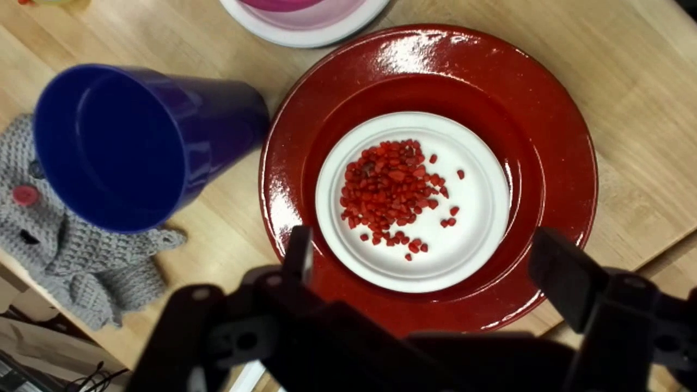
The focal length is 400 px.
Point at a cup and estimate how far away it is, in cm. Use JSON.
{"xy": [144, 131], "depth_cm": 26.3}
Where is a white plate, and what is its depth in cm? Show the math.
Location: (463, 244)
Opposite edges: (316, 202), (509, 202)
Size in the image = 509 - 316 = 193 px
Actual size: about 15.2 cm
Depth = focal length * actual size / size in the image = 400 * 15.2 / 193 = 31.5 cm
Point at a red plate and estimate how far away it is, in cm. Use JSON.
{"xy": [441, 69], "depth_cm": 28.8}
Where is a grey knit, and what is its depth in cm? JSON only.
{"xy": [90, 264], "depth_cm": 37.2}
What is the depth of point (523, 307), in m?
0.325
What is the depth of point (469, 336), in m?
0.095
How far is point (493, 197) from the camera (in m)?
0.305
